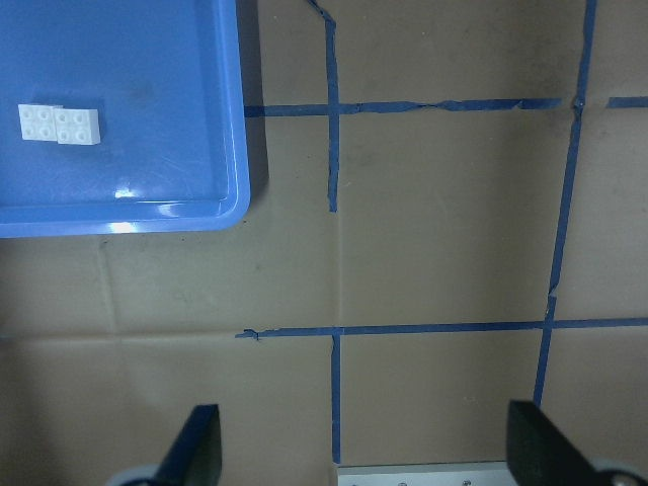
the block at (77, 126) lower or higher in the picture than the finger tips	higher
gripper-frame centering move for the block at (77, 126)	24.3 cm left, 13.5 cm up
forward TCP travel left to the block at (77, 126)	29.2 cm
